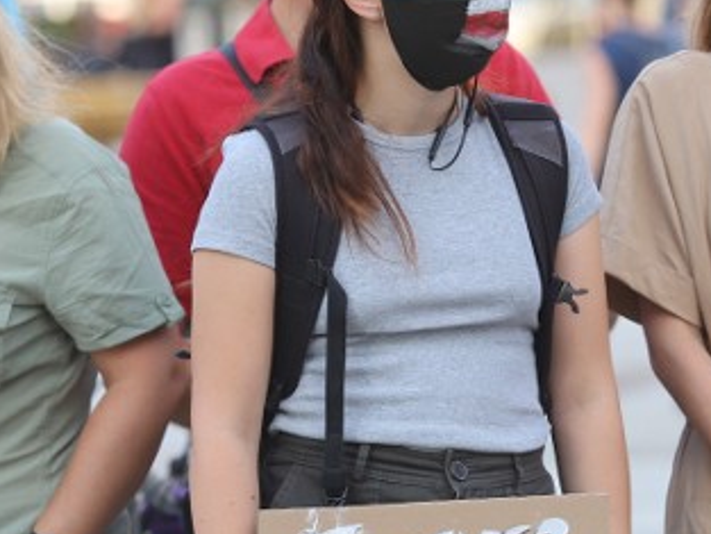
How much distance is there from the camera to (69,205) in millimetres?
7898

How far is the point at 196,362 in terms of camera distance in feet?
23.8

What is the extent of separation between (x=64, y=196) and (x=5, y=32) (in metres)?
0.29

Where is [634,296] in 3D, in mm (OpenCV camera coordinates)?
(396, 42, 8203)

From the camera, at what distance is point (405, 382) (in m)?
7.28

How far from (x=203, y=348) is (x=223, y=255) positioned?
0.12 m

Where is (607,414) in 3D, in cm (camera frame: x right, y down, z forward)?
(33, 19, 757)

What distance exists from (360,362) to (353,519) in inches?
16.0

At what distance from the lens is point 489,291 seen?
730 cm

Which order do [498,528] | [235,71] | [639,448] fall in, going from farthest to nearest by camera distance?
1. [639,448]
2. [235,71]
3. [498,528]

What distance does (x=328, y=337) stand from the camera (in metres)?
7.24

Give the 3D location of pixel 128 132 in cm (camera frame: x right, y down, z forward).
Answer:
(-36, -21, 914)

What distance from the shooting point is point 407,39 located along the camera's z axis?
724 centimetres

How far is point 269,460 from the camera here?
742 centimetres

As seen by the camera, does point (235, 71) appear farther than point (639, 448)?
No

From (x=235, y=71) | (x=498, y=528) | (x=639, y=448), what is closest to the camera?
(x=498, y=528)

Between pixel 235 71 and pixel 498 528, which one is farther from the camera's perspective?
pixel 235 71

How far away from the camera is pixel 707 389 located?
314 inches

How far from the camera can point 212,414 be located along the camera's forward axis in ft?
23.6

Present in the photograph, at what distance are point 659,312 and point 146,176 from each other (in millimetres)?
1106

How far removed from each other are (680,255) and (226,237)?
110 cm

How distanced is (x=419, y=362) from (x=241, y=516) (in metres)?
0.31
